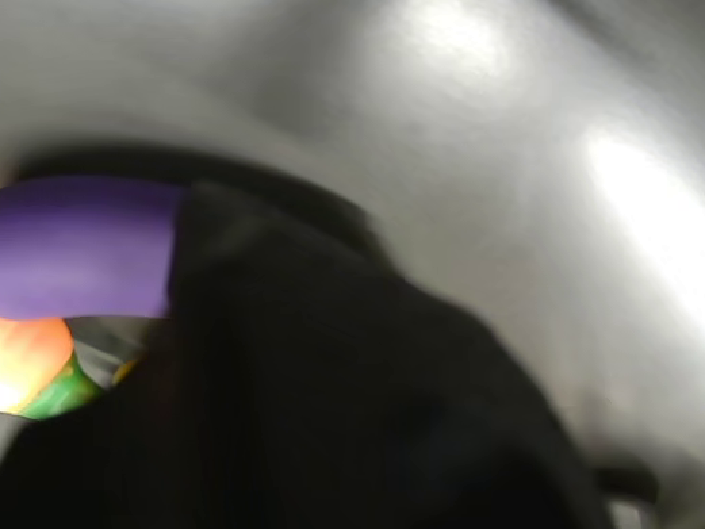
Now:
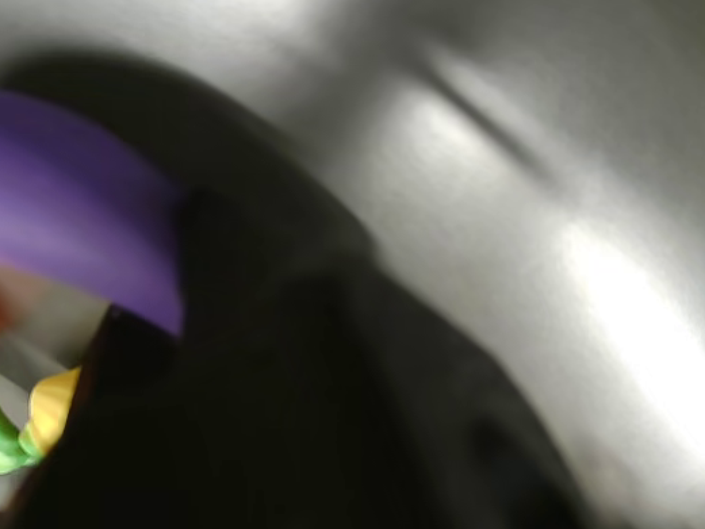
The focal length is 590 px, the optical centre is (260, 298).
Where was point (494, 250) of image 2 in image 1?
[474, 184]
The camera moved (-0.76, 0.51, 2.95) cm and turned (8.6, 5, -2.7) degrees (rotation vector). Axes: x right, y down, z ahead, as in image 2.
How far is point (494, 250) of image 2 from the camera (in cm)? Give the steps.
Match in image 1: (474, 184)
Lens distortion: too large to triangulate
Depth: about 12.1 cm
